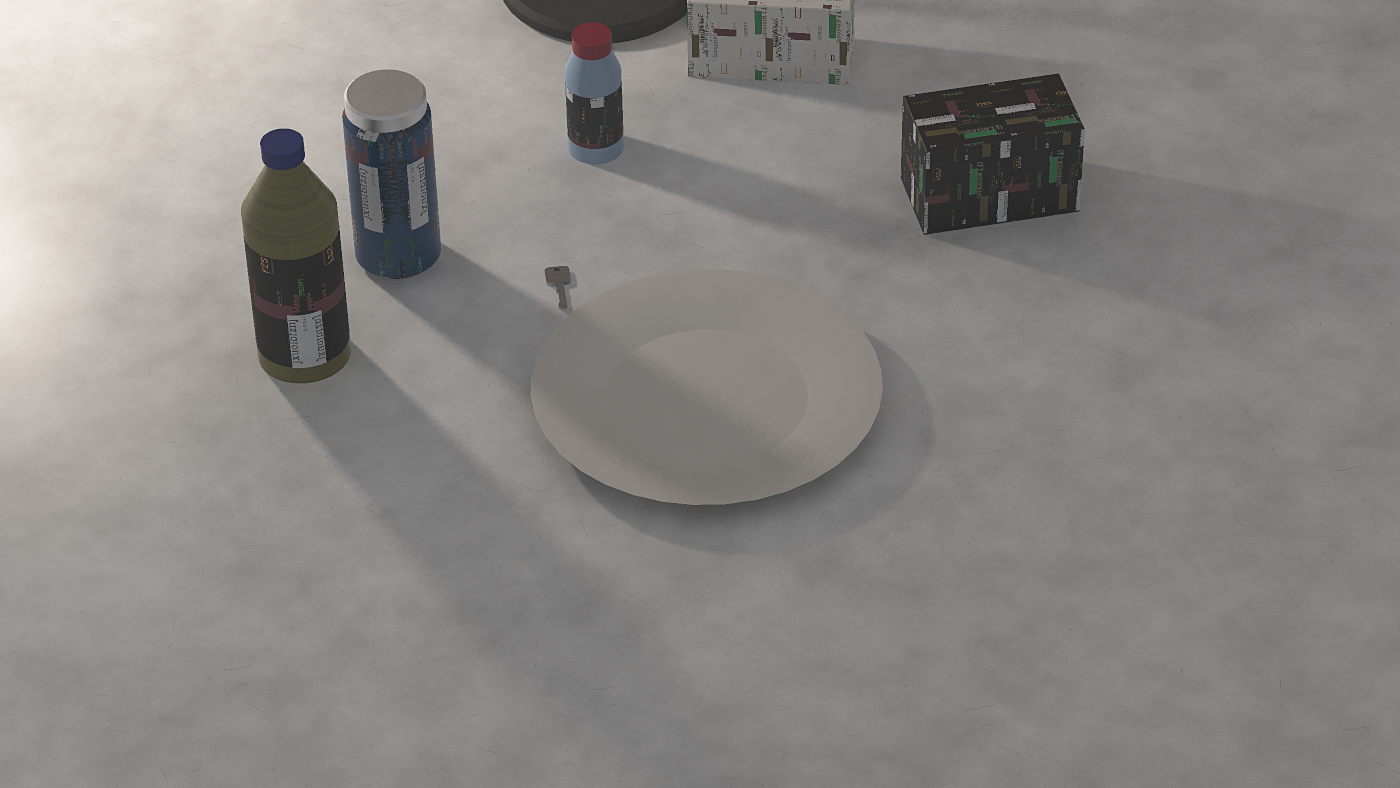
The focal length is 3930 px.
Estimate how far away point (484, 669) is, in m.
2.610
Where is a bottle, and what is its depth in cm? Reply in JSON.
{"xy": [594, 96], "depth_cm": 296.0}
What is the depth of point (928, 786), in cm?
252.7
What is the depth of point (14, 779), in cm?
254.2
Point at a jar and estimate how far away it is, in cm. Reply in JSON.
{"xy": [391, 174], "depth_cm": 283.3}
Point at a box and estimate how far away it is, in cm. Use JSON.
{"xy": [771, 40], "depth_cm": 305.0}
